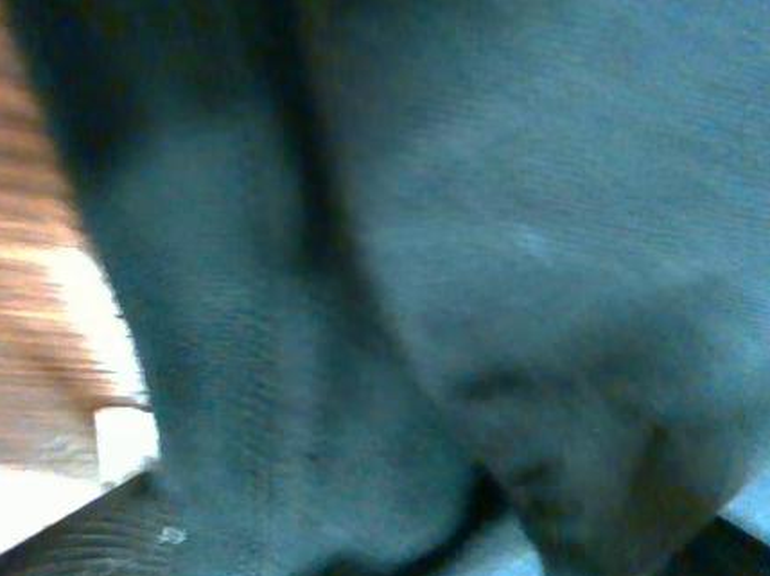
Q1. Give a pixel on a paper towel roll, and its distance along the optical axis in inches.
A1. no paper towel roll in this image

Q2. In the wrist-mounted camera's picture, how far above or below the tool's aim does the dark fabric at <507, 255> appear? Give it in inches. Digits only. Count up as positive.
A2. 1.6

